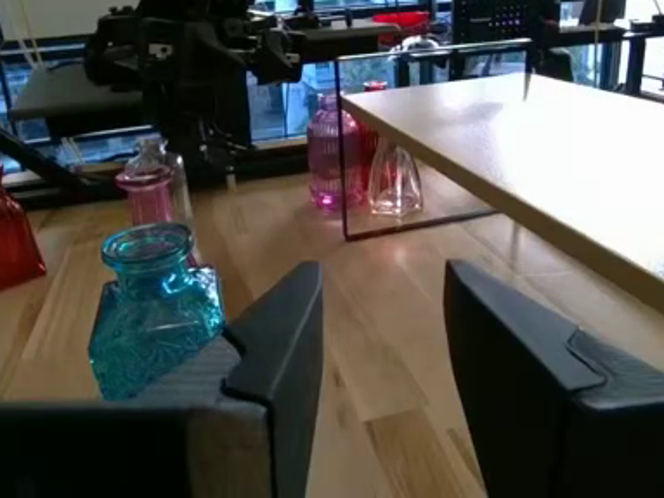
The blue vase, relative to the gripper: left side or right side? left
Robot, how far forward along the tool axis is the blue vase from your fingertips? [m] 0.134
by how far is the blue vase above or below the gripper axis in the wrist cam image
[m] down by 0.101
